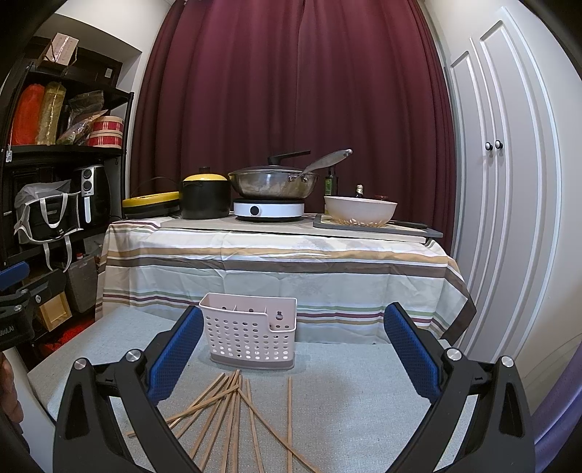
<question>Which is at less depth: point x=228, y=321 or point x=187, y=185?</question>
<answer>Point x=228, y=321</answer>
<question>Tell me the distance from the camera to point x=463, y=143. I need it in centimeters.</question>
<answer>Roughly 78.4 cm</answer>
<question>Camera distance of point x=317, y=334 in centimeters?</question>
<answer>Roughly 60.7 cm</answer>
<question>Now find how far point x=228, y=321 is from point x=317, y=334. I need it in centimeters.</question>
<answer>Roughly 31.0 cm</answer>
<question>Please tell me whether point x=186, y=200 or point x=215, y=137 is farther from the camera.</question>
<answer>Point x=215, y=137</answer>
<question>At what distance from the camera does point x=163, y=145 appear in centimeters?</question>
<answer>Roughly 103.4 cm</answer>
<question>Estimate the distance that separates point x=163, y=145 and point x=463, y=143. I need it in centimeters.</question>
<answer>Roughly 161.6 cm</answer>
